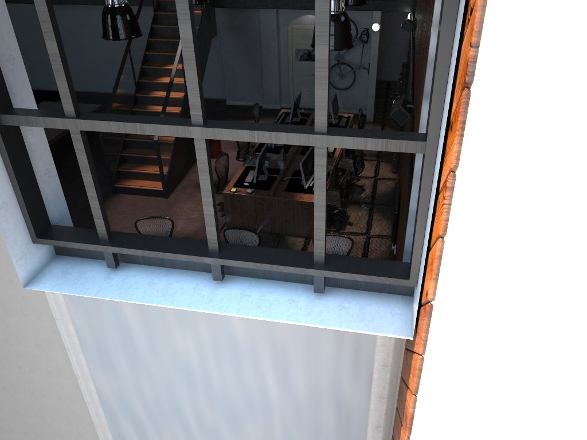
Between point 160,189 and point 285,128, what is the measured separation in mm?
8095

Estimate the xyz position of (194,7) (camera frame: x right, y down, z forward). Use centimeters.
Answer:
(-209, -447, 1070)

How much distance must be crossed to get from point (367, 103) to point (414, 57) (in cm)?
543

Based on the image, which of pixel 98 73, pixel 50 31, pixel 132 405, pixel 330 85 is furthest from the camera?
pixel 98 73

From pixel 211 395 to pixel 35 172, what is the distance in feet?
7.55

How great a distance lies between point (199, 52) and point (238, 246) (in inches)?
363

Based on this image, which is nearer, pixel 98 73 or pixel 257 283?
pixel 257 283

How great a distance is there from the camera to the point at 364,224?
931 centimetres

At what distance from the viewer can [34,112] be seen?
2.73 meters

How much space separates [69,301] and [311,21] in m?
10.9

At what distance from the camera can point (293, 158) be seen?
1000 cm

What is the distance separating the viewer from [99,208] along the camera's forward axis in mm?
2965

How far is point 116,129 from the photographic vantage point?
2.62 metres

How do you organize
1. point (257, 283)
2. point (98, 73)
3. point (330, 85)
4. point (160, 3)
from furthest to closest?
point (98, 73) → point (330, 85) → point (160, 3) → point (257, 283)

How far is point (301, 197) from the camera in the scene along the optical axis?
874cm

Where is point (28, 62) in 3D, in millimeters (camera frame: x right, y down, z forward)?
(-8206, -4888, 15734)

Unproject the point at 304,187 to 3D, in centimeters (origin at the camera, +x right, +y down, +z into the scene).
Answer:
(19, -57, 901)

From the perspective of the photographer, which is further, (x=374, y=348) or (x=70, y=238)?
(x=374, y=348)

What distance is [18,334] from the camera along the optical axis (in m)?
4.37

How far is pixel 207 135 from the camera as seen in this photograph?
2.53 m

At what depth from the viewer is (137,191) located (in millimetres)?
10320

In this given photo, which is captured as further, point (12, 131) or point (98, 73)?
point (98, 73)

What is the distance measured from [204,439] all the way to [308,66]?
11.0 metres
